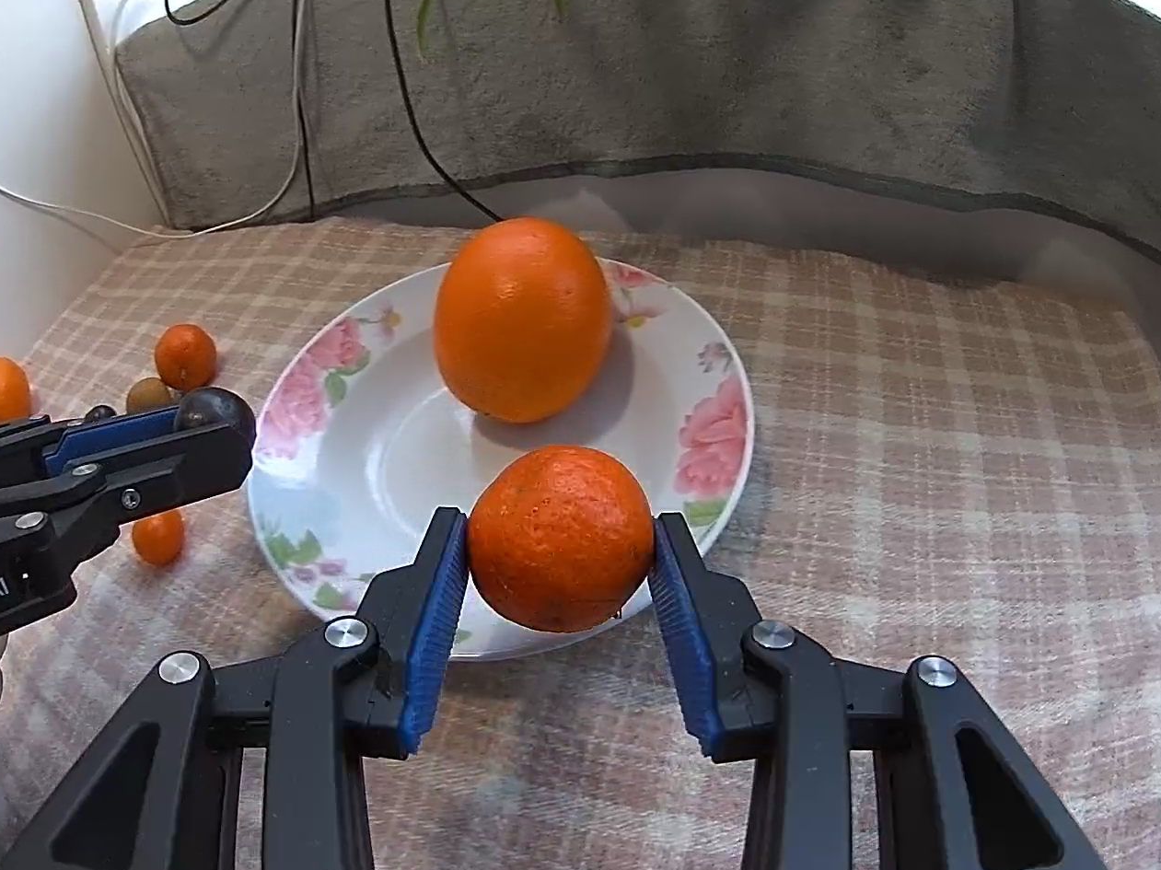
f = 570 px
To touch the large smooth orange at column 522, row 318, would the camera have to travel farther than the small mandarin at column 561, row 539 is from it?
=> Yes.
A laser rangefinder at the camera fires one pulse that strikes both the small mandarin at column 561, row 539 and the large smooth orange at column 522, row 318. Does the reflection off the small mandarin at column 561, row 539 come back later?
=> No.
